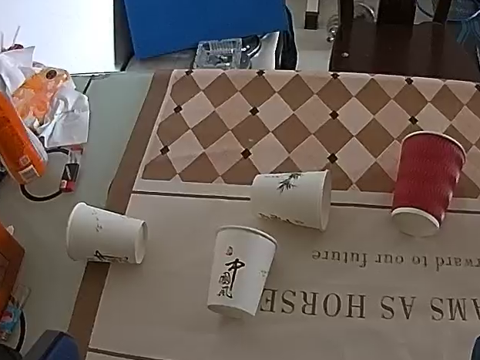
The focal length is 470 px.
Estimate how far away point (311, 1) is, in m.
2.071
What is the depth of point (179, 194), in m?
0.630
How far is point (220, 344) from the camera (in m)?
0.511
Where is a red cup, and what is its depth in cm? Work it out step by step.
Pixel: (427, 183)
Edge pixels: (415, 236), (437, 133)
Size in the image = √((437 − 415)² + (236 − 133)²) = 105 px
Real size ≈ 13.0 cm
Distance from the camera = focal length × real size / size in the image = 470 × 13.0 / 105 = 58.2 cm
